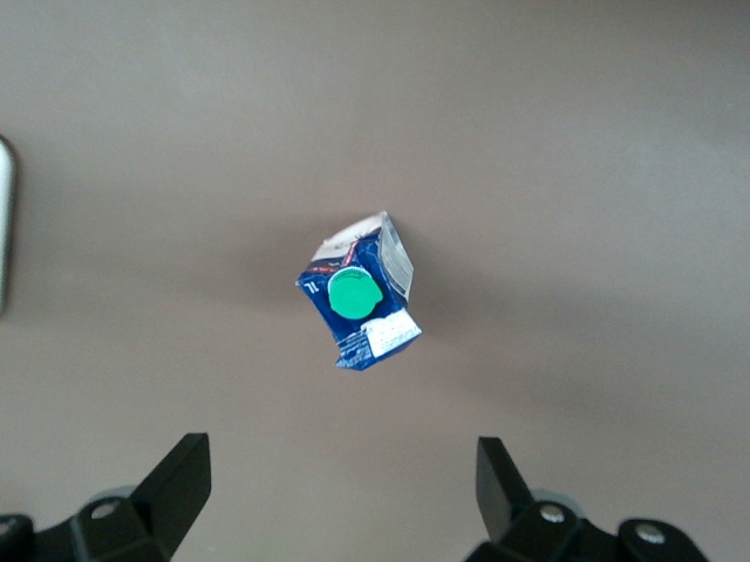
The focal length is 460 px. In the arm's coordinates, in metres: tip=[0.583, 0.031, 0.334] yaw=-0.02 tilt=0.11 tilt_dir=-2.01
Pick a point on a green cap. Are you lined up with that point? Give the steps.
Green cap: at (355, 293)
Going straight down, the gripper lands at: (368, 327)
Offset right in the image ≈ -0.007 m
Offset up in the image ≈ 0.024 m
Image right, in the arm's axes = (cos(yaw), sin(yaw)) = (cos(-0.02), sin(-0.02)) = (1.000, -0.020)
Image up, in the arm's axes = (-sin(yaw), cos(yaw)) = (0.020, 1.000)
Move = offset right × image right + offset up × image up = -0.007 × (1.000, -0.020) + 0.024 × (0.020, 1.000) = (-0.007, 0.024) m
Goal = tip + move = (0.583, 0.031) + (-0.007, 0.024) = (0.576, 0.055) m
Length of the move = √((-0.007)² + 0.024²) = 0.025 m
Lined up (within 0.02 m)? 0.025 ≥ 0.02, so no
